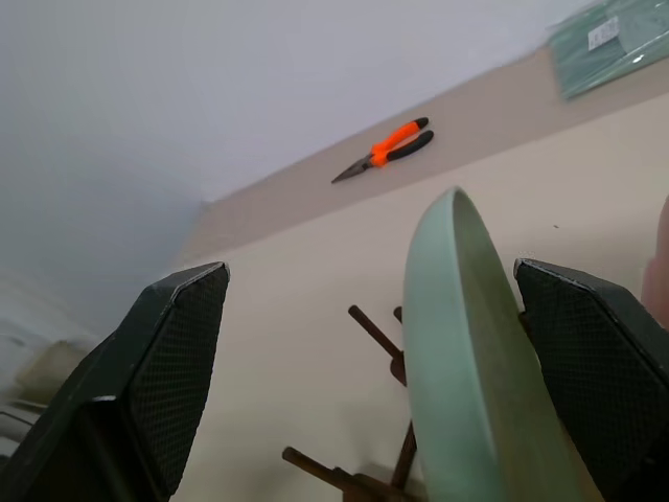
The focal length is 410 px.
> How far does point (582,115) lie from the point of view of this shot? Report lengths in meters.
0.413
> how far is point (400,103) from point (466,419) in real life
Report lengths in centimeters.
63.5
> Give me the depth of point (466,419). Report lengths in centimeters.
8.7
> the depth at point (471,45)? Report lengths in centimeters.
56.5
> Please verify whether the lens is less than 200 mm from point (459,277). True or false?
True
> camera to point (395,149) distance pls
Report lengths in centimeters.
58.7
